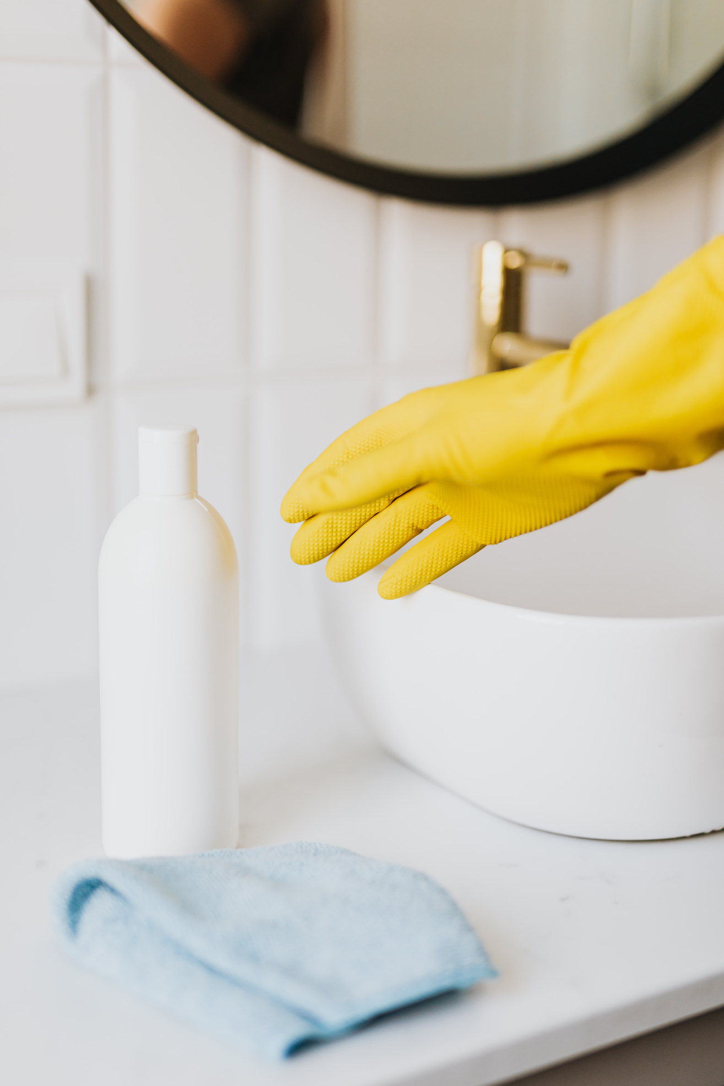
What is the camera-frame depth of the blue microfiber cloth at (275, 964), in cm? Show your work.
Opposite edges: (85, 964), (474, 930)
Real size parallel to the image plane ≈ 15.3 cm
Apparent size = √((474 − 85)² + (964 − 930)²) = 390 px
Focal length ≈ 1010 px
Depth = focal length × real size ÷ apparent size = 1010 × 15.3 ÷ 390 = 39.6 cm
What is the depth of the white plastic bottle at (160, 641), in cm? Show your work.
Opposite edges: (169, 428), (169, 854)
Real size parallel to the image plane ≈ 20.0 cm
Apparent size = 854 − 428 = 426 px
Depth = focal length × real size ÷ apparent size = 1010 × 20.0 ÷ 426 = 47.4 cm
